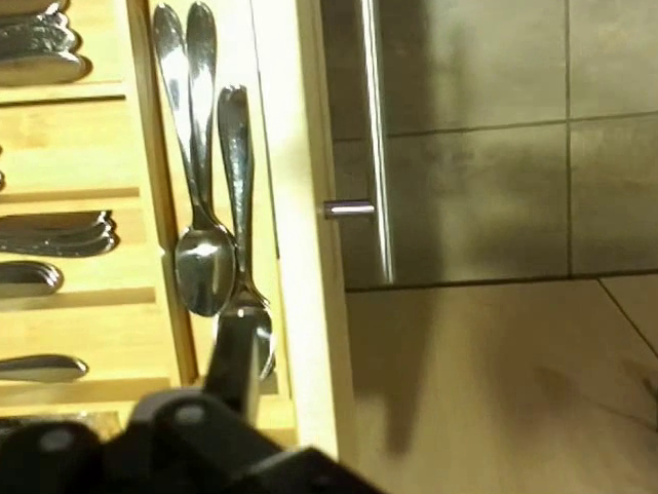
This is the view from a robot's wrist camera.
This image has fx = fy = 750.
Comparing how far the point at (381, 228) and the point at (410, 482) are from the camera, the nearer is the point at (381, 228).
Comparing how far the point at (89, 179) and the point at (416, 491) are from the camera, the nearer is the point at (89, 179).
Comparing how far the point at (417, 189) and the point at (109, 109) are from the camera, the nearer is the point at (109, 109).
